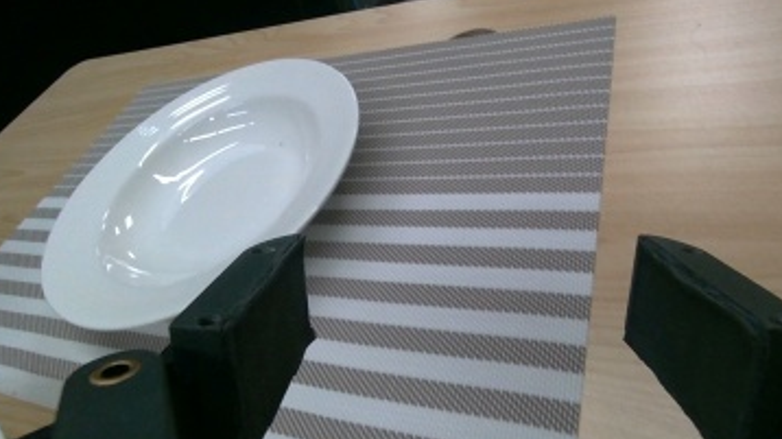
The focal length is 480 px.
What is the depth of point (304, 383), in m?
0.219
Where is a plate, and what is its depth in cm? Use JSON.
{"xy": [212, 182], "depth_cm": 33.0}
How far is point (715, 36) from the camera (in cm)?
26.5
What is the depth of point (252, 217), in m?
0.296
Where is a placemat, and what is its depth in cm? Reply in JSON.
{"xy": [429, 411], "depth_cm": 19.2}
